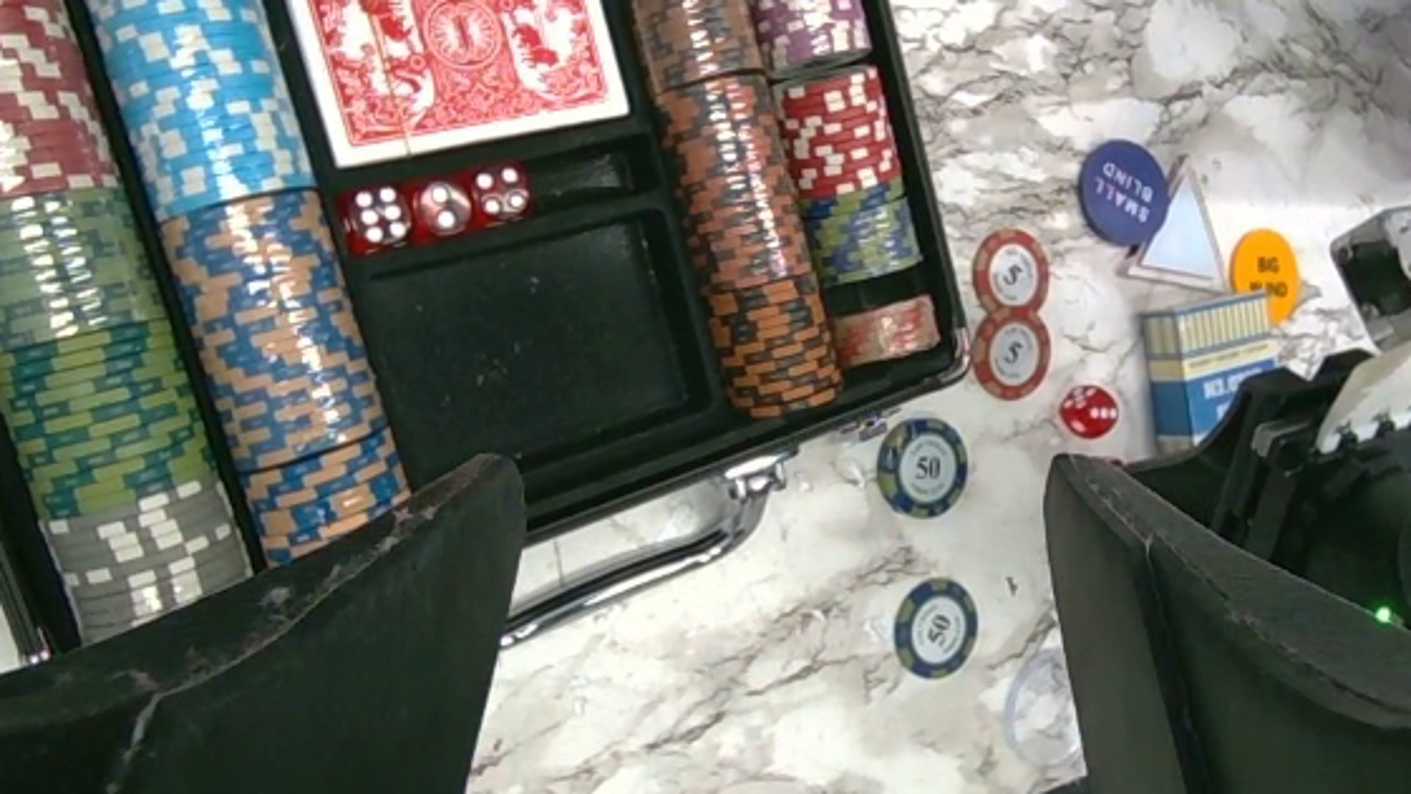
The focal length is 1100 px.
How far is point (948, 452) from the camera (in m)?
0.441
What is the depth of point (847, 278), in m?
0.376
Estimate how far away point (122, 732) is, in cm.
6.4
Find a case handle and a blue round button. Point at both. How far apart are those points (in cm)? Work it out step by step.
Case handle: at (663, 560), depth: about 37.2 cm
Blue round button: at (1125, 177), depth: about 49.2 cm
Gap across the image: about 24.0 cm
Depth gap = 49.2 - 37.2 = 12.0 cm
Total distance = sqrt(gap across the image^2 + depth gap^2) = sqrt(24.0^2 + 12.0^2) = 26.8 cm
